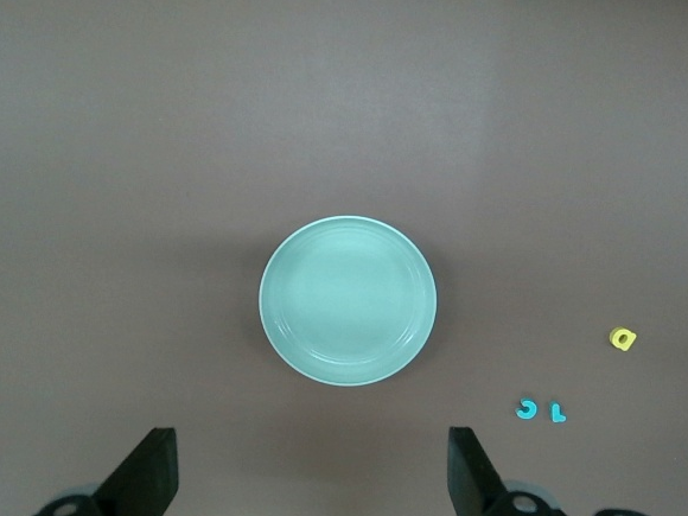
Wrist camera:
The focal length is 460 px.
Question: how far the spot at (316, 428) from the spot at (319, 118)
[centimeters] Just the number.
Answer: 37.0

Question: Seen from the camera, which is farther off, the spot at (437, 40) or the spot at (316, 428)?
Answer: spot at (316, 428)

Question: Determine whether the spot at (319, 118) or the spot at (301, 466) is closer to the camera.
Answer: spot at (319, 118)

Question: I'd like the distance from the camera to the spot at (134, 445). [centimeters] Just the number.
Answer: 57.3

